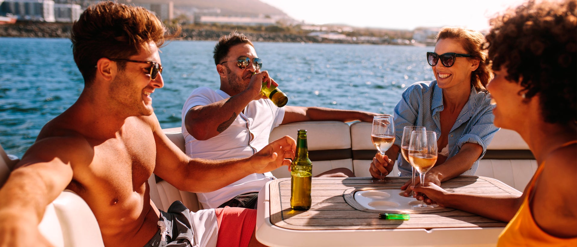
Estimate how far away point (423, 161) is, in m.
1.57
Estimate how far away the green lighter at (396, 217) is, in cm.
147.4
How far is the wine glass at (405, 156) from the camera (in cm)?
168.4
